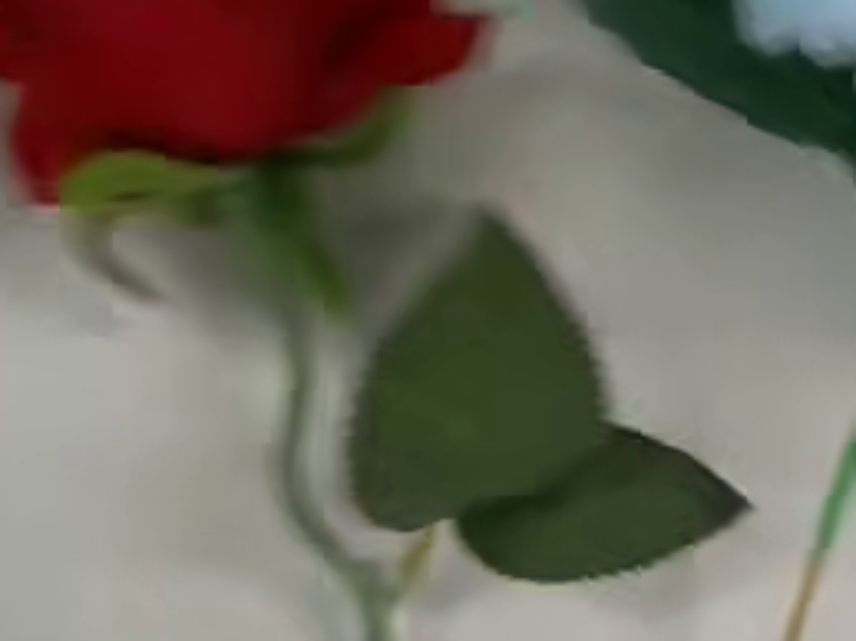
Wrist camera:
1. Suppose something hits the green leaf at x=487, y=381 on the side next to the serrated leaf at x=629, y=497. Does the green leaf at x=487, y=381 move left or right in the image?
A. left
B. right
A. left
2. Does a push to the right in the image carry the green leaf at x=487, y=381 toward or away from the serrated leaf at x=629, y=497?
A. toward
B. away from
A. toward
